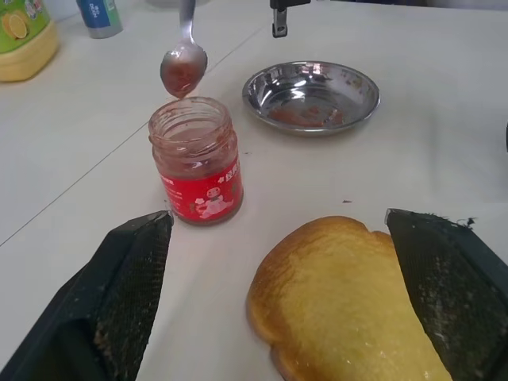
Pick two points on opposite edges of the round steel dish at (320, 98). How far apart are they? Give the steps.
Real span: about 13.9 cm
Endpoints: (243, 98), (379, 98)
Span in the image = 379 - 243 = 136 px
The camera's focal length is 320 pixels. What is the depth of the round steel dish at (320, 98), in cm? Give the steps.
Distance from the camera = focal length * real span / span in the image = 320 * 13.9 / 136 = 32.7 cm
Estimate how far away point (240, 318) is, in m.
0.190
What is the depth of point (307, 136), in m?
0.303
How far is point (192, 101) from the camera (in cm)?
21.2
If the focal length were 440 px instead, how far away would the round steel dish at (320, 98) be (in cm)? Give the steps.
Distance from the camera = focal length * real span / span in the image = 440 * 13.9 / 136 = 45.0 cm
